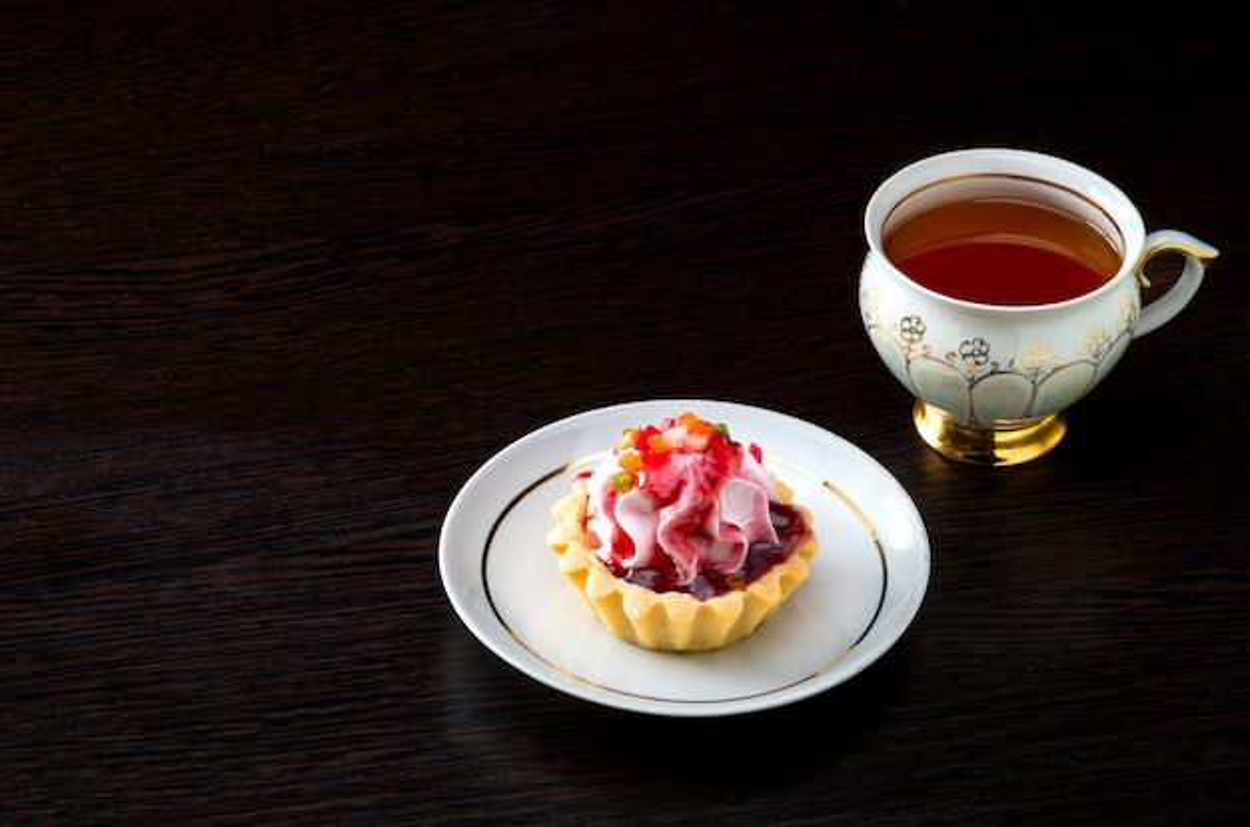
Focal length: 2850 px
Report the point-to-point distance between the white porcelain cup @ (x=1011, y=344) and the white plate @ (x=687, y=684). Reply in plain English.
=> As the crow flies, the white porcelain cup @ (x=1011, y=344) to the white plate @ (x=687, y=684) is 6 inches.
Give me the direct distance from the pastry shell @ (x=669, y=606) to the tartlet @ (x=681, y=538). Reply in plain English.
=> distance from the pastry shell @ (x=669, y=606) to the tartlet @ (x=681, y=538) is roughly 1 inch
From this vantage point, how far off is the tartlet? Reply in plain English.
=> The photo places the tartlet at a depth of 34 inches.
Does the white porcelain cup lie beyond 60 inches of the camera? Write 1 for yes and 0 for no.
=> 0
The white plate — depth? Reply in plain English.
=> The photo places the white plate at a depth of 34 inches.
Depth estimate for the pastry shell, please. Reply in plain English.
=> The camera sees the pastry shell at a depth of 34 inches.
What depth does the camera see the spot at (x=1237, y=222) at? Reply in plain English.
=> Along the camera's viewing axis, the spot at (x=1237, y=222) is 42 inches out.
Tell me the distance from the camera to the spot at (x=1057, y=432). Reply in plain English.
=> From the lens, the spot at (x=1057, y=432) is about 38 inches away.
